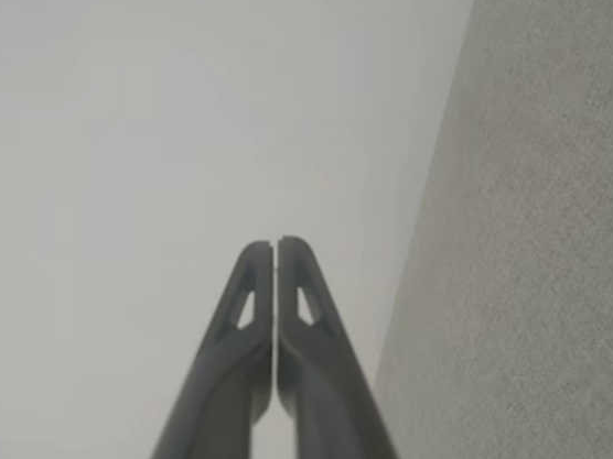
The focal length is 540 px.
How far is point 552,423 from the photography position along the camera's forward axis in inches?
9.77

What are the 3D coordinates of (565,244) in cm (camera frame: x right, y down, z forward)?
(10.7, 0.6, 23.5)

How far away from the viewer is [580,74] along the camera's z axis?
0.221 m

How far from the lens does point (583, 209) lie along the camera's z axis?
0.730ft

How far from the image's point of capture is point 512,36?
0.281 meters

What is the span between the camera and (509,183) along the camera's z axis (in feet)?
0.921

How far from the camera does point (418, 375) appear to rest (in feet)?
1.414

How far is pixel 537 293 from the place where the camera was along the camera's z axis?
25.7cm

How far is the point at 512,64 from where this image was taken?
0.280m

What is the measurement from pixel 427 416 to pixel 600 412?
0.664ft

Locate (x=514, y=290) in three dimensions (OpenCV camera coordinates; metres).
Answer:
(0.101, 0.029, 0.277)

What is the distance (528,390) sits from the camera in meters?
0.266

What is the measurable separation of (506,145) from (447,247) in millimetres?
106

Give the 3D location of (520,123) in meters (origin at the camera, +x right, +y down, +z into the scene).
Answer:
(0.105, -0.052, 0.269)

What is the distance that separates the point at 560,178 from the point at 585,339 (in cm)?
6.5

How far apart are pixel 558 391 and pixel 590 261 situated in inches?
2.40
